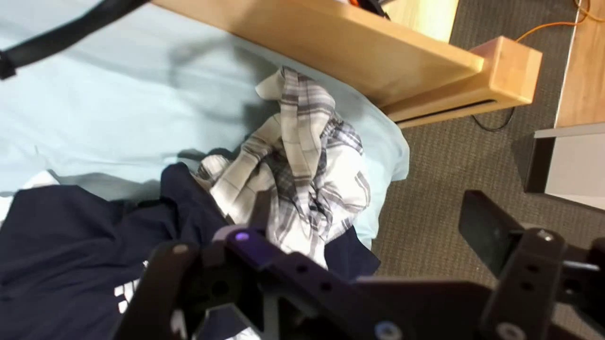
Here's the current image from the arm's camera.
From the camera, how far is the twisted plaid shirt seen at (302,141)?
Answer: 41.2 cm
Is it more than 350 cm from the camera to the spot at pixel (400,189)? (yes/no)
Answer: no
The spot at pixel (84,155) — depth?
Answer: 46.2 cm
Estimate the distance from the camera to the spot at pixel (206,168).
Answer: 46.5 cm
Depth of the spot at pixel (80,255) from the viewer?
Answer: 41.5 cm
